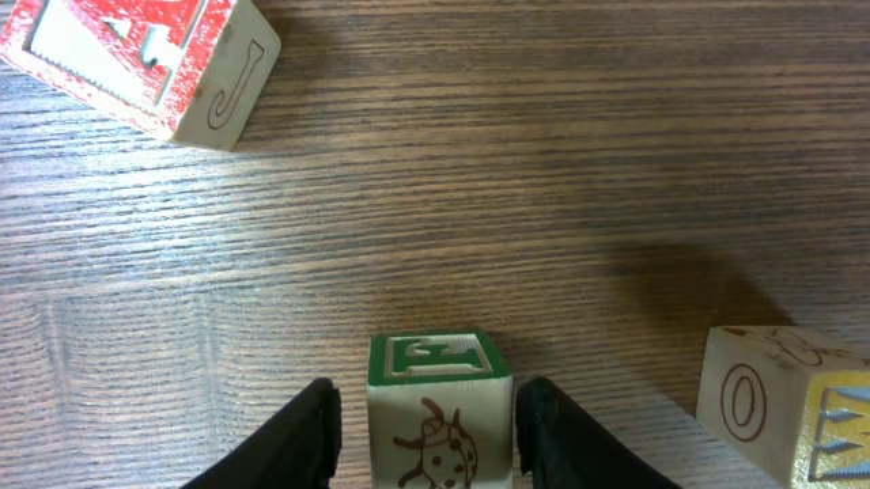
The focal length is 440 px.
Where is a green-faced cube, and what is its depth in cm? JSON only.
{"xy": [439, 374], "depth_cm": 8.9}
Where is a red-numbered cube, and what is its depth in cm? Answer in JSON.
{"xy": [167, 60], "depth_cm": 7.5}
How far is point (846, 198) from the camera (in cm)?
12.2
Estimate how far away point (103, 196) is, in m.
0.106
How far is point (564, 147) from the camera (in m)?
0.113
